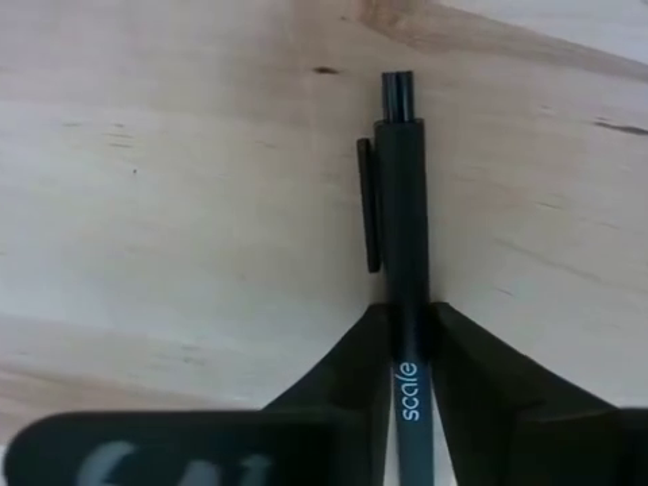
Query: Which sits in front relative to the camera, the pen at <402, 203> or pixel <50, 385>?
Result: The pen at <402, 203>
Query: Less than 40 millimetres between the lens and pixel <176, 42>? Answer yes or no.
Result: No
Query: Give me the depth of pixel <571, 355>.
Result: 104 millimetres
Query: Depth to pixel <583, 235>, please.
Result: 92 millimetres
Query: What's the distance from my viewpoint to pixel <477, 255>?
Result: 95 millimetres
